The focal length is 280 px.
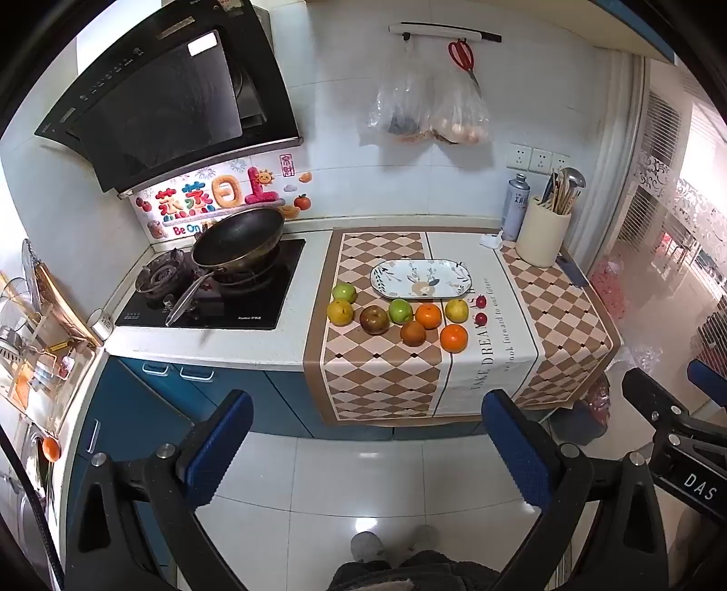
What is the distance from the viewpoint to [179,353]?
64.1cm

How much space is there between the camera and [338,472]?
1.103 meters

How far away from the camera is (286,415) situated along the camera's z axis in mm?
916

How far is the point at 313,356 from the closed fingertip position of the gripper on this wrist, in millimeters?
511

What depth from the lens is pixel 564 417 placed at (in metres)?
1.038

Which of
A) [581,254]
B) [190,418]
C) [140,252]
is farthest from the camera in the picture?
[190,418]

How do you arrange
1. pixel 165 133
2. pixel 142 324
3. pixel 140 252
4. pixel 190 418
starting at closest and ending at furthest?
pixel 165 133
pixel 142 324
pixel 140 252
pixel 190 418

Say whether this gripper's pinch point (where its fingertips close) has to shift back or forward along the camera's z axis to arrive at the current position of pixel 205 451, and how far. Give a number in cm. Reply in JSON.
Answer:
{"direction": "back", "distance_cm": 5.8}

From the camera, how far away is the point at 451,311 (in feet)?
2.115

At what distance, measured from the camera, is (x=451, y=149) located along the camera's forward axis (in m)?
0.754

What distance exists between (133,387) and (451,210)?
1.396 meters

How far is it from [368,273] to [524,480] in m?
0.755

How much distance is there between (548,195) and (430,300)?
0.530 metres

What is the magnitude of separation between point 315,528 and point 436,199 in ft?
4.647

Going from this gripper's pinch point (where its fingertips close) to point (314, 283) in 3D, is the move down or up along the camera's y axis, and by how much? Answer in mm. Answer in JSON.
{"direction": "up", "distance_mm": 109}

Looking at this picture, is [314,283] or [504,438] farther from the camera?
[314,283]

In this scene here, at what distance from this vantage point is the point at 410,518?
942 mm

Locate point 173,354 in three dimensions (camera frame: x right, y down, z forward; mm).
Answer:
(-539, 126, 639)

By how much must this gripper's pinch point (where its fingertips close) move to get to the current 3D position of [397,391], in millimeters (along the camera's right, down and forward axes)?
(78, 169, 539)

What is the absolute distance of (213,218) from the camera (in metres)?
0.952

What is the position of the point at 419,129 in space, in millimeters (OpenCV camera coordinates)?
(152, -509, 660)

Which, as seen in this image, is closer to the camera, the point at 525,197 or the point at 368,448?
the point at 525,197

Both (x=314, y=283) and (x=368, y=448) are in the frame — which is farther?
(x=368, y=448)

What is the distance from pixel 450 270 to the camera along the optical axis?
2.545ft

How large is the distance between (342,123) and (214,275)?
595 millimetres

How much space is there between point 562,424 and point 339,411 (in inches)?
44.52

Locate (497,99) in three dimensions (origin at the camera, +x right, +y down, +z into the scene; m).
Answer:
(0.402, -0.642, 0.598)
